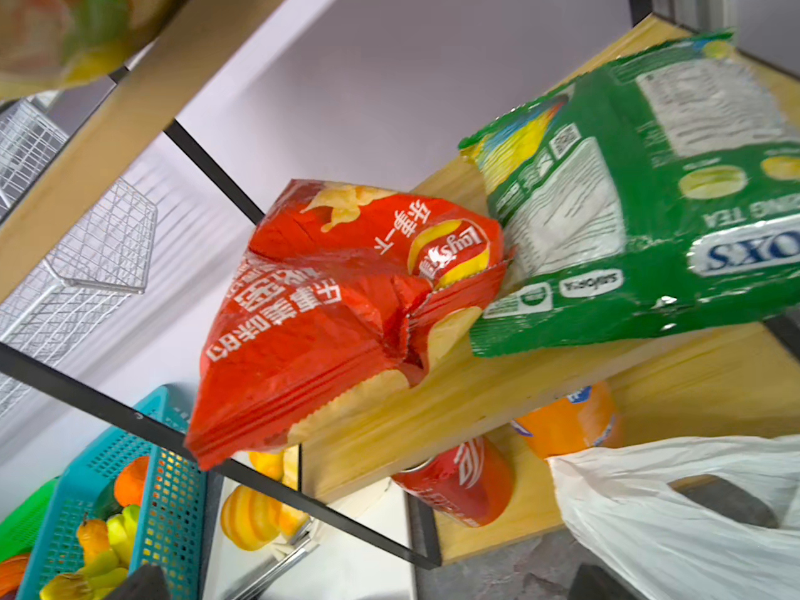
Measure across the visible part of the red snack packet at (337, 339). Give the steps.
Real size ≈ 7.8 cm
Edge pixels: (229, 290), (422, 377)
Size in the image = √((422 - 229)² + (377 - 290)²) = 212 px
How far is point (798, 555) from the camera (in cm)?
22.8
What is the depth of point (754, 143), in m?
0.148
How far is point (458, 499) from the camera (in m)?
0.284
